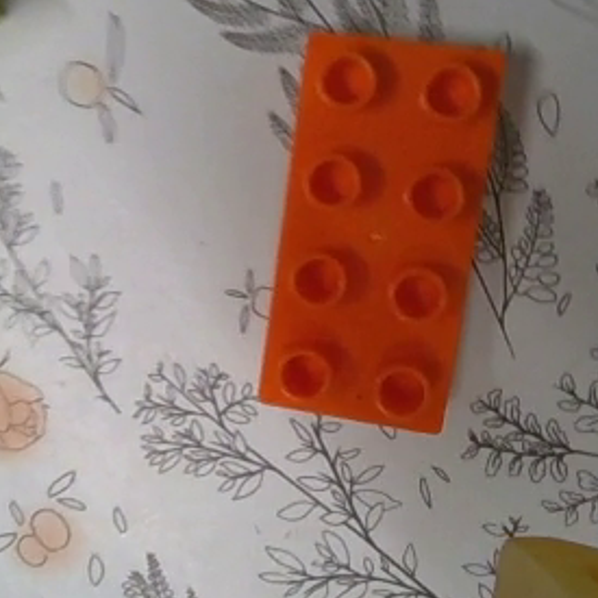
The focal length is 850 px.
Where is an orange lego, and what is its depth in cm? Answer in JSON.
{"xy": [396, 118], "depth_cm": 13.6}
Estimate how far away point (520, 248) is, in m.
0.144
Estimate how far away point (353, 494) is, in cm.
15.6
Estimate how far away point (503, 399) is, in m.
0.148
